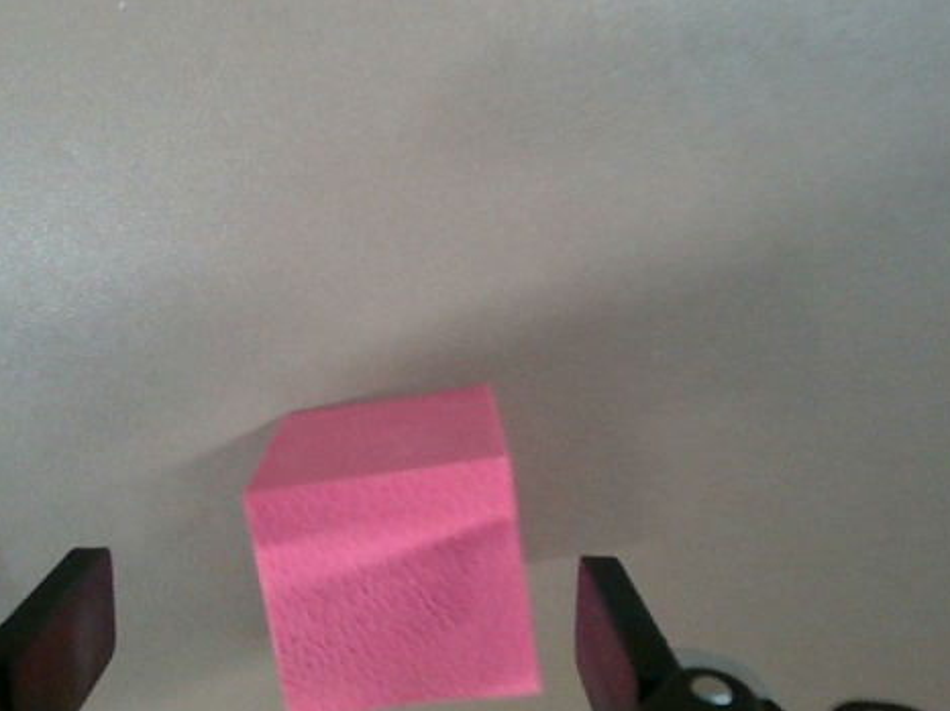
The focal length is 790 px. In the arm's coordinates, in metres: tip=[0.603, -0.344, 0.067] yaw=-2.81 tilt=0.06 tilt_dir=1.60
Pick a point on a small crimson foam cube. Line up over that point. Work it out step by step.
Small crimson foam cube: at (378, 502)
Where the gripper would land: (350, 570)
Gap right in the picture ≈ 0.006 m
Gap up in the picture ≈ 0.016 m
Picture right, in the arm's axes = (cos(yaw), sin(yaw)) = (cos(-2.81), sin(-2.81)) = (-0.946, -0.326)
Picture up, in the arm's axes = (-sin(yaw), cos(yaw)) = (0.326, -0.946)
Move = gap right × picture right + gap up × picture up = 0.006 × (-0.946, -0.326) + 0.016 × (0.326, -0.946) = (0.000, -0.017) m
Goal = tip + move = (0.603, -0.344) + (0.000, -0.017) = (0.603, -0.361) m
Distance to move = √(0.000² + (-0.017)²) = 0.017 m
Lined up already (within 0.02 m)? 0.017 < 0.02, so yes
